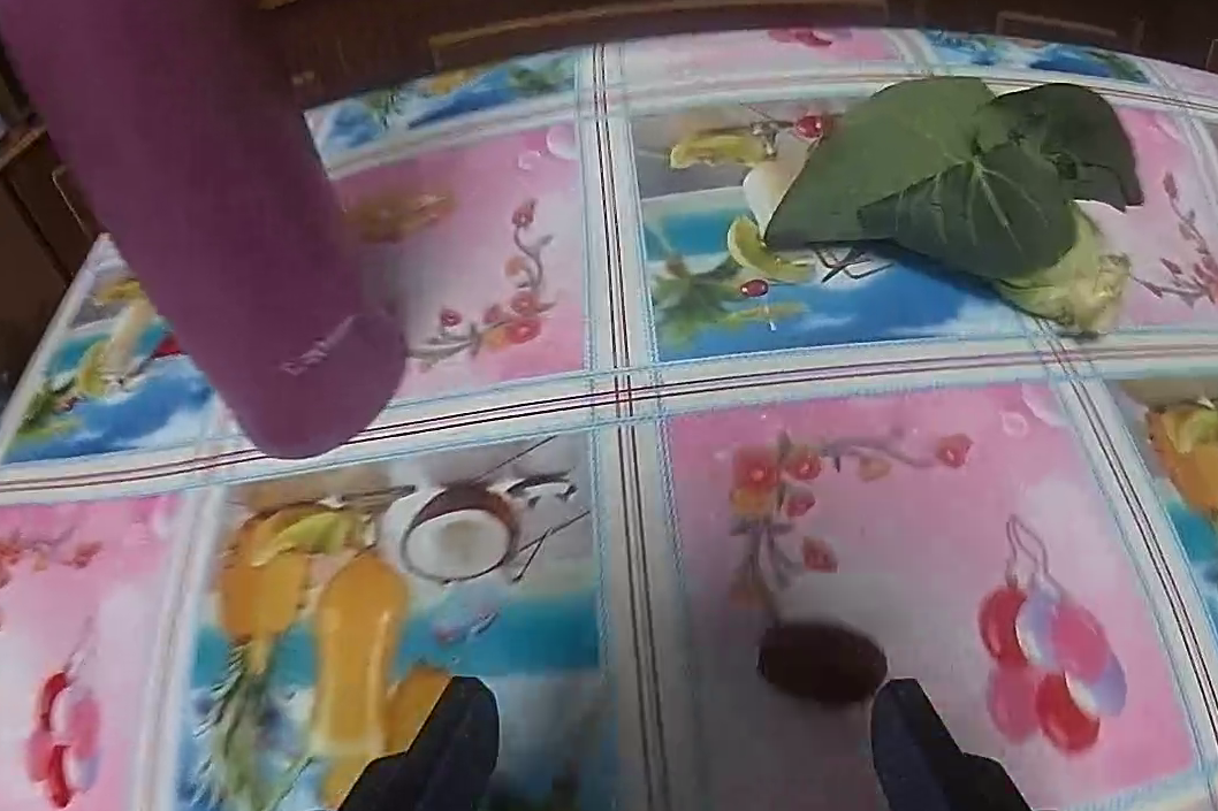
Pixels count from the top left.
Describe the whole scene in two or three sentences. A table is covered with a colorful cloth printed with fruit, flowers and beach scenes in pink and blue panels. A long purple object is at the left, a bunch of green leaves lies at the upper right, and a small dark oval item sits near the bottom. Two dark gripper fingers reach in from the bottom edge.
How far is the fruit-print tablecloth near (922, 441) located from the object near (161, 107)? 8.4 in.
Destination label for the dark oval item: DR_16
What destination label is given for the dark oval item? DR_16
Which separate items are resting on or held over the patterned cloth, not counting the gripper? Purple object, green leaves, dark oval item
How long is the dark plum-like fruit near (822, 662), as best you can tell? 1.2 in.
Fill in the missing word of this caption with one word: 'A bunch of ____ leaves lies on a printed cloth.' Green
